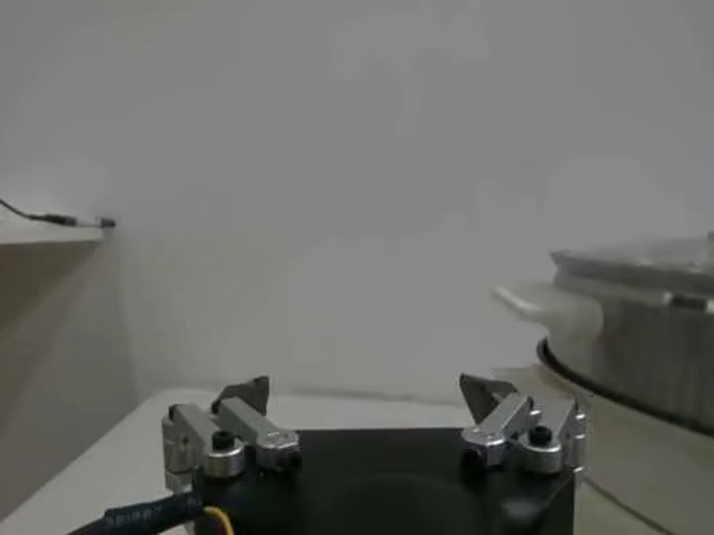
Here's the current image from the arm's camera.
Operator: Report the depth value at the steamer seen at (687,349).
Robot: 0.224m
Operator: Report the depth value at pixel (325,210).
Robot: 0.629m
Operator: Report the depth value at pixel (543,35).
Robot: 0.601m
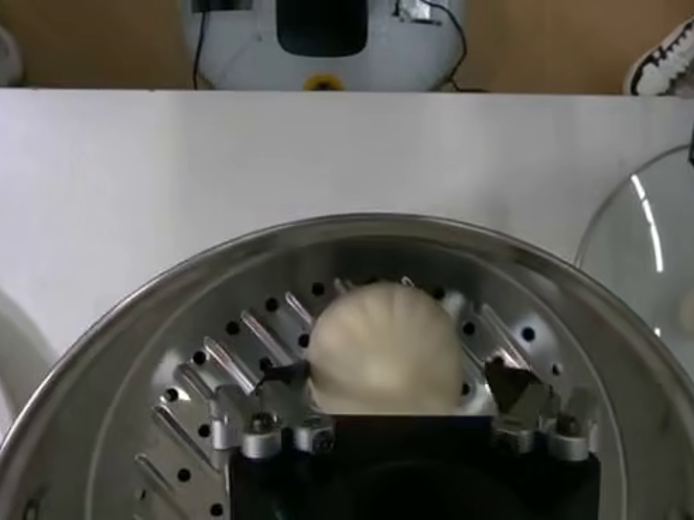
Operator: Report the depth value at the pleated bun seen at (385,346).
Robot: 0.233m
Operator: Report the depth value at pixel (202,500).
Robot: 0.236m
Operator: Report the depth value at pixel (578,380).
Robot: 0.238m
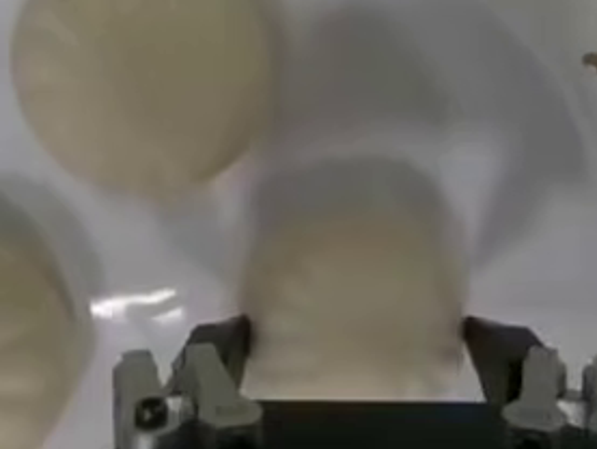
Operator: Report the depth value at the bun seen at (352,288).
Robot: 0.238m
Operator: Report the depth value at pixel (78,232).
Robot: 0.241m
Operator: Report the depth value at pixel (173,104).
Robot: 0.221m
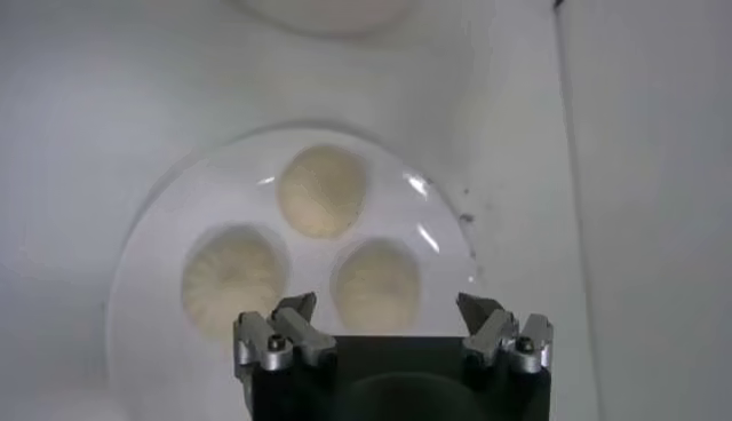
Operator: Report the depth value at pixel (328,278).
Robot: 0.332m
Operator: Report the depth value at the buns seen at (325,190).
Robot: 0.335m
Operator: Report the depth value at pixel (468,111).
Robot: 0.383m
